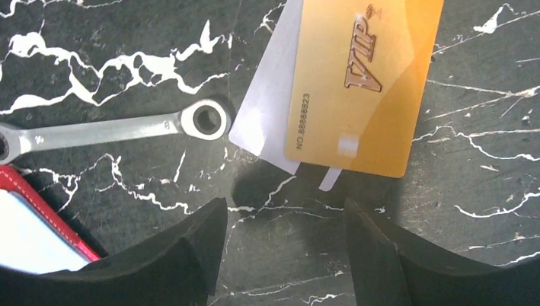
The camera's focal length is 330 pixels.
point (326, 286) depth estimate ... 16.3 cm.
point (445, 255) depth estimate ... 7.8 cm.
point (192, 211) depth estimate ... 17.1 cm.
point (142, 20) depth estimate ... 15.5 cm.
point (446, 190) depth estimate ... 13.9 cm.
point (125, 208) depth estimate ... 18.0 cm.
